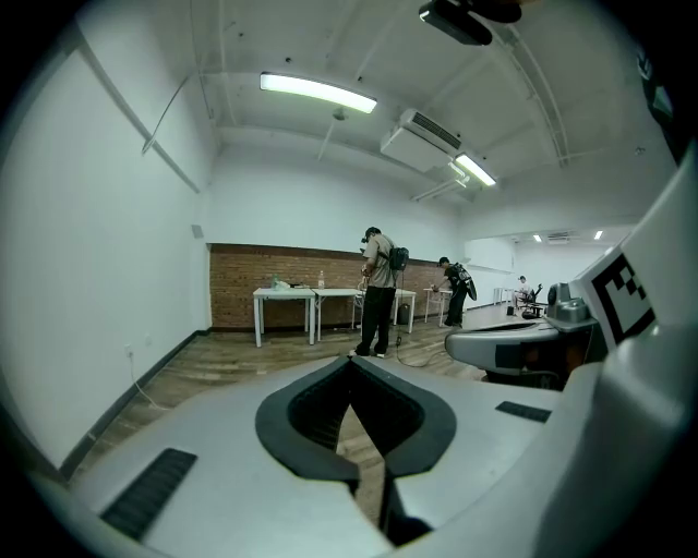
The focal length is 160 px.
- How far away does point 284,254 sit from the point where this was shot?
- ~259.1 cm
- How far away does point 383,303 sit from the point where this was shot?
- ~192.0 cm
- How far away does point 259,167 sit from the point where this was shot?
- ~219.4 cm
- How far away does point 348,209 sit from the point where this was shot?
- ~283.1 cm
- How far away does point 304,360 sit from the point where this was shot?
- ~181.1 cm
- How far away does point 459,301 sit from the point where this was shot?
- ~307.5 cm
